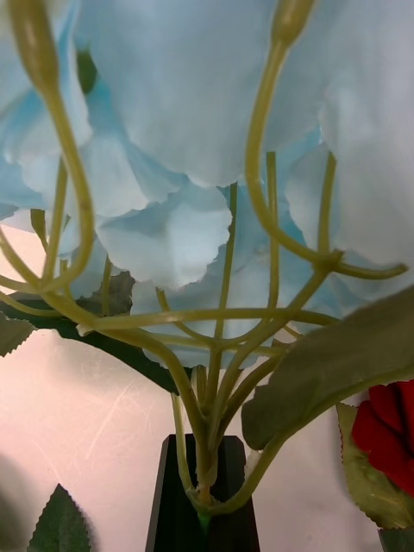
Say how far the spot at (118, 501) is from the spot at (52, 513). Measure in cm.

Best guess: 3.3 centimetres.

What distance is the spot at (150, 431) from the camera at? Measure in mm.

I'd say 172 millimetres.

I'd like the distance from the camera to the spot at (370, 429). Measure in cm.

Approximately 15.8 centimetres.

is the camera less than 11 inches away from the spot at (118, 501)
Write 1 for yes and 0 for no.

1

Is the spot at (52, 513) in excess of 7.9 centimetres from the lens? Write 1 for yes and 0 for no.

1

